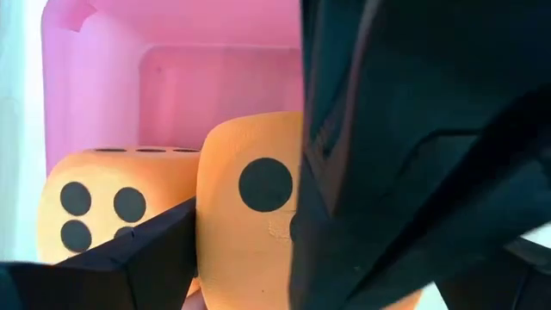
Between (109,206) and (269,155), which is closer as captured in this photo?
(269,155)

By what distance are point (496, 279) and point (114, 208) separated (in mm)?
116

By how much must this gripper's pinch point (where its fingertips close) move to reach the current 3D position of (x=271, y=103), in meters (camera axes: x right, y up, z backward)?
(-0.015, 0.057, -0.086)

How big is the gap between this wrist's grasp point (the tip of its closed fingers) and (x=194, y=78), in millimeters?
136

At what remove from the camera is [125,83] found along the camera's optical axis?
0.204m

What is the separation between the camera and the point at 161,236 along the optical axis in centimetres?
7.1

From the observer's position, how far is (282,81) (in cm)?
19.2

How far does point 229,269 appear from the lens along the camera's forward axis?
0.081 meters

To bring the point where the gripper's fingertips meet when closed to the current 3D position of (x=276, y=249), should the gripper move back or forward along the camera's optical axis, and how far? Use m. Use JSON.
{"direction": "back", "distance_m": 0.030}

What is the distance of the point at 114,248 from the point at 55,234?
62 millimetres

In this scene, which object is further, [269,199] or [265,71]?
[265,71]

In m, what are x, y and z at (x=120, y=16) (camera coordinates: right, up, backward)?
(-0.111, 0.099, -0.195)

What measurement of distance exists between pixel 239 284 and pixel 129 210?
0.048m

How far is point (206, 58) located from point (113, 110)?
8.2 cm

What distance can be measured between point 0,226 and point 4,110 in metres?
0.100

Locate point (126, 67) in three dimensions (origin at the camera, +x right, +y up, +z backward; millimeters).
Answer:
(-110, 66, -201)

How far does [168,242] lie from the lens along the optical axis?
7.4 centimetres

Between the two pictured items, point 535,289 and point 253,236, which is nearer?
point 535,289

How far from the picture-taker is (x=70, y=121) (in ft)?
0.699

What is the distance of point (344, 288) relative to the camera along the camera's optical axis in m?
0.051

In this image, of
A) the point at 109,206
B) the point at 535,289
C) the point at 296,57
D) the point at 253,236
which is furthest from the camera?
the point at 296,57

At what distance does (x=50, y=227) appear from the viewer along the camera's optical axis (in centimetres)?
10.4

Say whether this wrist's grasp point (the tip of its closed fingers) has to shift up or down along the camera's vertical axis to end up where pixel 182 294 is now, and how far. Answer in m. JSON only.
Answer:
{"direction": "down", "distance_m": 0.022}

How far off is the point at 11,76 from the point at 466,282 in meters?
0.304

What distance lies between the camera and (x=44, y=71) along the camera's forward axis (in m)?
0.208

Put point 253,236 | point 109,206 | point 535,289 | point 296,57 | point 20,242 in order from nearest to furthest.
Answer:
point 535,289 < point 253,236 < point 109,206 < point 296,57 < point 20,242

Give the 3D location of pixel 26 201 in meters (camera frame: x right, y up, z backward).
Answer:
(-0.209, -0.037, -0.229)
